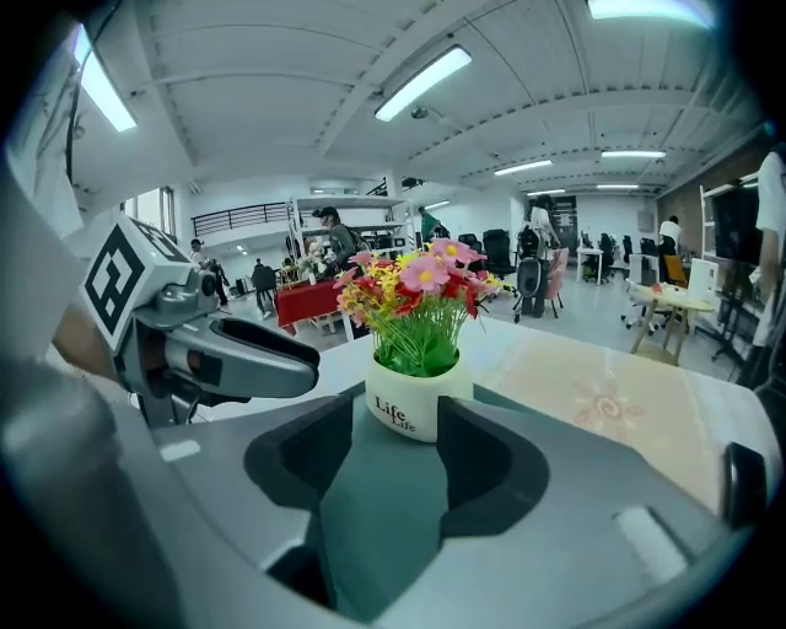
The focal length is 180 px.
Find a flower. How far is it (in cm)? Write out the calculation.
Location: (421, 274)
Edges: (409, 264), (440, 288)
Span in the image = sqrt((440 - 409)^2 + (288 - 264)^2) = 39 px
Physical span ≈ 2.8 cm
Depth = focal length * physical span / span in the image = 180 * 2.8 / 39 = 12.9 cm
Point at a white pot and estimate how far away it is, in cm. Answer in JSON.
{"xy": [402, 403], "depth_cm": 16.7}
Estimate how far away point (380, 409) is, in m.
0.188
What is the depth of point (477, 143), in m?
2.585
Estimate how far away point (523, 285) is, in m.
2.046
